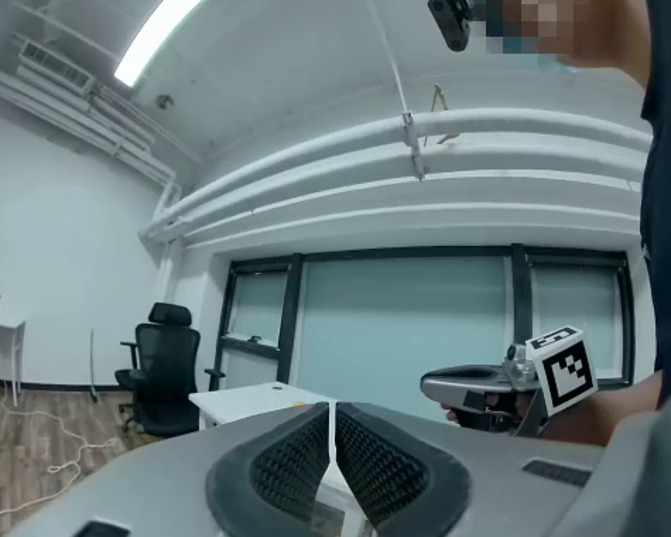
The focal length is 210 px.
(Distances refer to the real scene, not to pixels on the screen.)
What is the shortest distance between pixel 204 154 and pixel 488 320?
12.575 ft

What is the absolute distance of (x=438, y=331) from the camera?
1323mm

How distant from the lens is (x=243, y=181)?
131.8 centimetres

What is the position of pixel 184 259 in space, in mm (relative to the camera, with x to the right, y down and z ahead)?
(-1966, -167, 2453)

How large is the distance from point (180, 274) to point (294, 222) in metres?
1.856

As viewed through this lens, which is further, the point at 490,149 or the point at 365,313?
the point at 365,313

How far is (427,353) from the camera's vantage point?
1.307m

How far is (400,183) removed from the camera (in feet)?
4.100

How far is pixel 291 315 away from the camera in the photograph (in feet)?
5.835

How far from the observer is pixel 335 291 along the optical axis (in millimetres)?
1759

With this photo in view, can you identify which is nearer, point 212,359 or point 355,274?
point 355,274

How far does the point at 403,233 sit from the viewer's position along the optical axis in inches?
53.00

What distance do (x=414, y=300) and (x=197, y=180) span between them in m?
3.211

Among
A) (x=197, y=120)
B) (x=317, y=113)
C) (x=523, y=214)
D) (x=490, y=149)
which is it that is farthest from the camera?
(x=197, y=120)

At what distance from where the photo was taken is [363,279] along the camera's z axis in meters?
1.684

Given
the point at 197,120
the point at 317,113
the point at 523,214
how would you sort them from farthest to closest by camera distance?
the point at 197,120 → the point at 317,113 → the point at 523,214

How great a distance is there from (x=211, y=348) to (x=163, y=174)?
2302 millimetres

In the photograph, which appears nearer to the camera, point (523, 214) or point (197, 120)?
point (523, 214)

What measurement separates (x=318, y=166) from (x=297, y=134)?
33.72 inches

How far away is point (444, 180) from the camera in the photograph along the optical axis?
1.148 meters

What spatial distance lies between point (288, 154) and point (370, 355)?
1417mm

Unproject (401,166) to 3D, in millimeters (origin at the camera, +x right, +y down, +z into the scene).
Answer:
(352, -554, 1085)

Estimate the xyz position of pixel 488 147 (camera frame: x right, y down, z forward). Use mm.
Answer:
(737, -612, 867)
